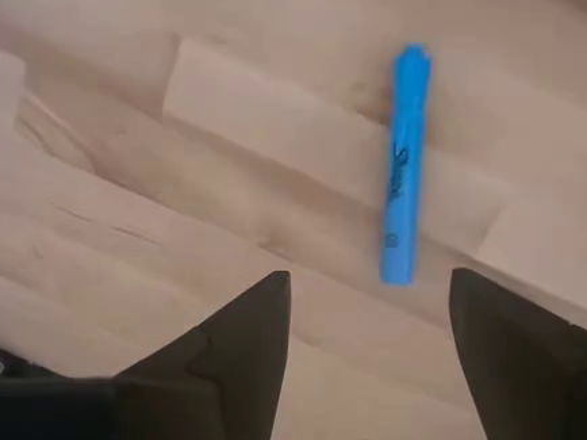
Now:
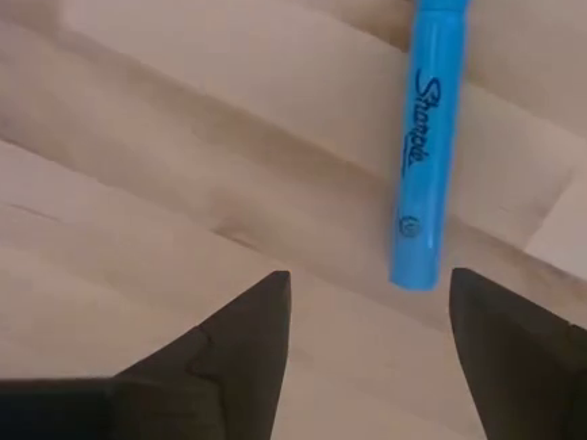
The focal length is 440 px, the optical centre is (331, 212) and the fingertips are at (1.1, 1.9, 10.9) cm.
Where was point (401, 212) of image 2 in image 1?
[387, 230]
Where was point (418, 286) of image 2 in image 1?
[399, 282]
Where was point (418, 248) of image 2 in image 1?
[399, 255]
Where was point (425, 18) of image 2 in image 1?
[397, 108]
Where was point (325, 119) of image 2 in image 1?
[334, 169]
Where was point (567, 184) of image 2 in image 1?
[499, 213]
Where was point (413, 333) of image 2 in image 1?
[397, 319]
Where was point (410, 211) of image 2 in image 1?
[393, 230]
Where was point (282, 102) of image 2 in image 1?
[305, 157]
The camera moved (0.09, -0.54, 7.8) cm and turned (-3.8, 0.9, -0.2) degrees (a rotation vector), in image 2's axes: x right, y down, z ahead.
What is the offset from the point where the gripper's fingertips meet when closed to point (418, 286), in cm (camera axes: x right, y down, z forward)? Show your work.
Same point in image 1: (399, 282)
Lens distortion: small
Without the rotation = (399, 282) rotated by (3.8, -0.9, 0.2) degrees = (391, 252)
Shift in y = 252 - 286 = -34 px
Pixels from centre = 252 - 212 = 40 px
Depth = (focal length * move down - pixels from centre * move ahead) / shift = (440 * (-0.54) - 40 * 7.8) / (-34) = (-237.6 - 312) / (-34) = -549.6 / (-34) = 16.2 cm
Right of the camera = (x - centre x) * depth / focal length = (418 - 331) * 16.2 / 440 = 3.2 cm
Down from the camera = (y - centre y) * depth / focal length = (286 - 212) * 16.2 / 440 = 2.7 cm
Offset = (right, down, depth) - fingertips = (3.2, 2.7, 16.2) - (1.1, 1.9, 10.9) = (2.1, 0.8, 5.3) cm
Is that point where the fingertips would close? no
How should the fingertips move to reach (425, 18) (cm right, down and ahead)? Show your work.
Same point in image 1: (397, 108)
Lens distortion: small
Without the rotation = (397, 108) rotated by (3.8, -0.9, 0.2) degrees = (391, 77)
Shift in y = 77 - 18 = 59 px
Pixels from centre = 77 - 212 = -135 px
Depth = (focal length * move down - pixels from centre * move ahead) / shift = (440 * (-0.54) - (-135) * 7.8) / 59 = (-237.6 - (-1053)) / 59 = 815.4 / 59 = 13.8 cm
Right of the camera = (x - centre x) * depth / focal length = (425 - 331) * 13.8 / 440 = 2.9 cm
Down from the camera = (y - centre y) * depth / focal length = (18 - 212) * 13.8 / 440 = -6.1 cm
Offset = (right, down, depth) - fingertips = (2.9, -6.1, 13.8) - (1.1, 1.9, 10.9) = (1.8, -8.0, 2.9) cm
Is that point where the fingertips would close? no
